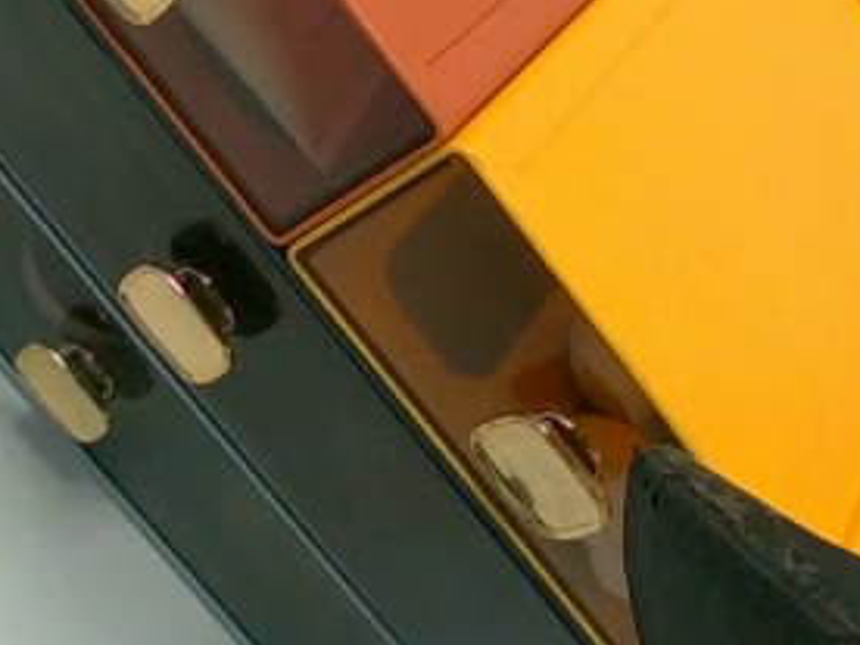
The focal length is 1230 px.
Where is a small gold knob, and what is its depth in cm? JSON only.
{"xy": [66, 378], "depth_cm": 40.1}
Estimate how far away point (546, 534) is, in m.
0.325
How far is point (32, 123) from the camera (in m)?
0.352
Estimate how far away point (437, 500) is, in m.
0.352
